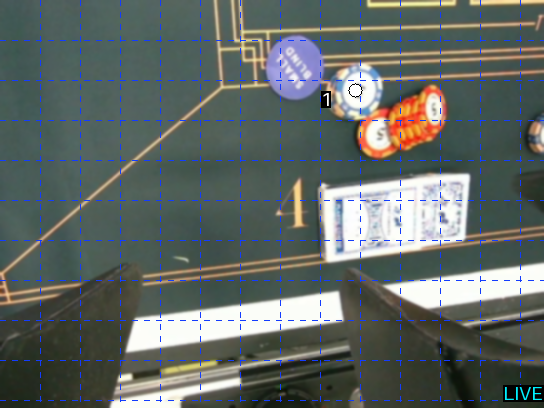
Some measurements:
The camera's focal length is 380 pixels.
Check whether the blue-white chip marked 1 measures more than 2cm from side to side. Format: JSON {"result": true}
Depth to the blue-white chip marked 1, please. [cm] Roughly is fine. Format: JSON {"result_cm": 30}
